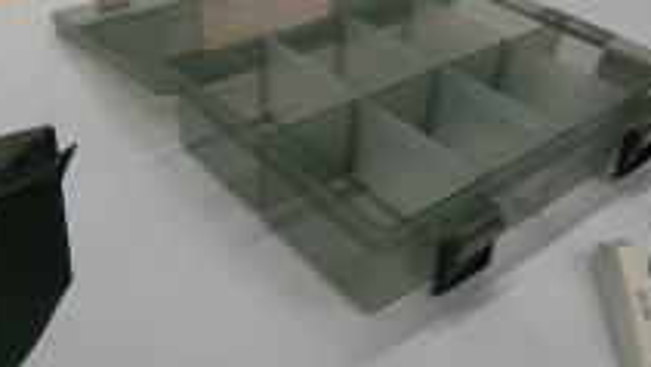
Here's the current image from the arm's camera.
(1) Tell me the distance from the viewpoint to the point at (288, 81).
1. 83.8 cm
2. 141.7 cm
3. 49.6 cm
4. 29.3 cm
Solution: 4
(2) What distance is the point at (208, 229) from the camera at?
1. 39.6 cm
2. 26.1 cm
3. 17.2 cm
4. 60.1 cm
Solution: 2
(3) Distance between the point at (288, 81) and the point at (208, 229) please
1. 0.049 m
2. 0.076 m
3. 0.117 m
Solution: 2
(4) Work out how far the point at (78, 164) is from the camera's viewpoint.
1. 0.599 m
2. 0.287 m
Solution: 2
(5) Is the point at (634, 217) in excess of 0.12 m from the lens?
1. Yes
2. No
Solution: 1
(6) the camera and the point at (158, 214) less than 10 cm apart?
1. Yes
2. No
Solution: 2
